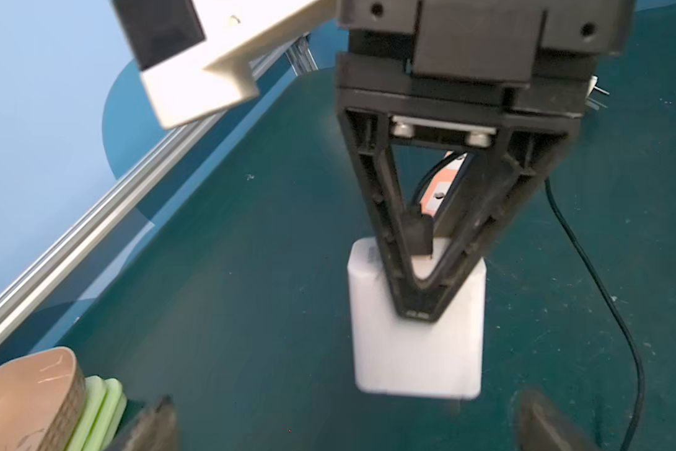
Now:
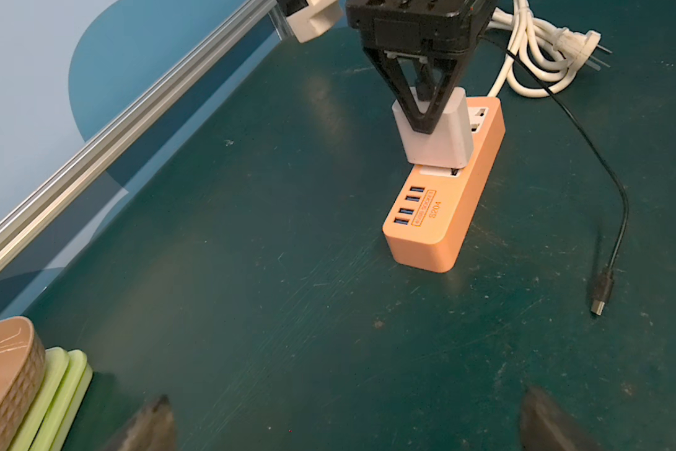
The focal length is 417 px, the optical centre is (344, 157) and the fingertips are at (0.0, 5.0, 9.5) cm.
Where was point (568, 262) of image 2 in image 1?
[575, 293]
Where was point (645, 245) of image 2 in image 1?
[647, 278]
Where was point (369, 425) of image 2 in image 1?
out of view
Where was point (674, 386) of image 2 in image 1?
out of view
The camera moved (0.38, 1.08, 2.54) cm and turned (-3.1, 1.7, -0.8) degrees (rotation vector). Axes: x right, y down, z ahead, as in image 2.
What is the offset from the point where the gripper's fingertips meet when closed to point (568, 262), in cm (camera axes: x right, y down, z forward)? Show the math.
In image 1: (575, 293)
Lens distortion: small
Corrected for the turn = (575, 293) rotated by (3.1, -1.7, 0.8) degrees = (554, 270)
Shift in x = 554 − 568 = -14 px
Pixels from centre = 554 − 344 = 210 px
Depth = (focal length × move right − pixels from centre × move ahead) ÷ shift = (417 × 0.38 − 210 × 2.54) ÷ (-14) = (158.46 − 533.4) ÷ (-14) = -374.94 ÷ (-14) = 26.8 cm
Right of the camera ≈ 14.4 cm
Down from the camera ≈ 6.2 cm
From the fingertips = (right, down, depth) − fingertips = (14.4, 6.2, 26.8) − (0.0, 5.0, 9.5) = (14.4, 1.2, 17.3) cm
Between the fingers? no
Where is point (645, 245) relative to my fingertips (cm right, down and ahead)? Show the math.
In image 1: (647, 278)
Lens distortion: small
Corrected for the turn = (647, 278) rotated by (3.1, -1.7, 0.8) degrees = (623, 256)
Shift in x = 623 − 645 = -22 px
Pixels from centre = 623 − 344 = 279 px
Depth = (focal length × move right − pixels from centre × move ahead) ÷ shift = (417 × 0.38 − 279 × 2.54) ÷ (-22) = (158.46 − 708.66) ÷ (-22) = -550.2 ÷ (-22) = 25.0 cm
Right of the camera ≈ 18.1 cm
Down from the camera ≈ 4.9 cm
From the fingertips = (right, down, depth) − fingertips = (18.1, 4.9, 25.0) − (0.0, 5.0, 9.5) = (18.1, -0.1, 15.5) cm
Between the fingers? no
